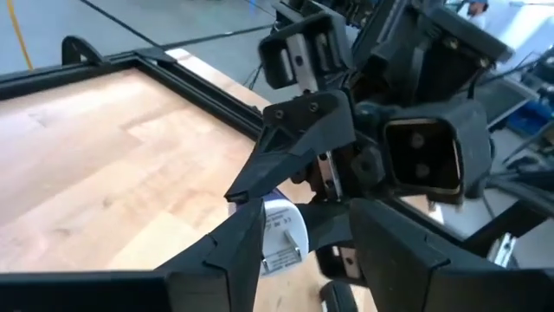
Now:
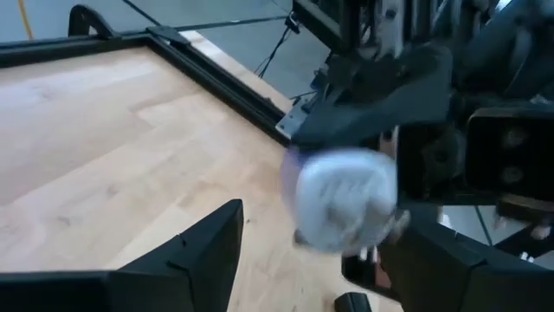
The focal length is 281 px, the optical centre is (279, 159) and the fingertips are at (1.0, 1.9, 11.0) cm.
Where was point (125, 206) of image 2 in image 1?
[119, 216]
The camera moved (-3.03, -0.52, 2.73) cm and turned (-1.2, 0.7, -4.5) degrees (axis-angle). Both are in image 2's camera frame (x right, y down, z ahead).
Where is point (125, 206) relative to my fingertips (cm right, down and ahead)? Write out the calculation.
In image 1: (119, 216)
Lens distortion: small
With the camera's turn undone = (119, 216) rotated by (1.2, -0.7, 4.5) degrees = (111, 197)
Shift in x = 111 − 125 = -14 px
Pixels from centre = 111 − 279 = -168 px
Depth = (focal length × move right − pixels from centre × move ahead) ÷ shift = (281 × (-3.03) − (-168) × 2.73) ÷ (-14) = (-851.43 − (-458.64)) ÷ (-14) = -392.79 ÷ (-14) = 28.1 cm
Right of the camera ≈ -15.6 cm
Down from the camera ≈ 4.8 cm
Offset = (right, down, depth) − fingertips = (-15.6, 4.8, 28.1) − (1.0, 1.9, 11.0) = (-16.6, 2.9, 17.1) cm
Between the fingers? no
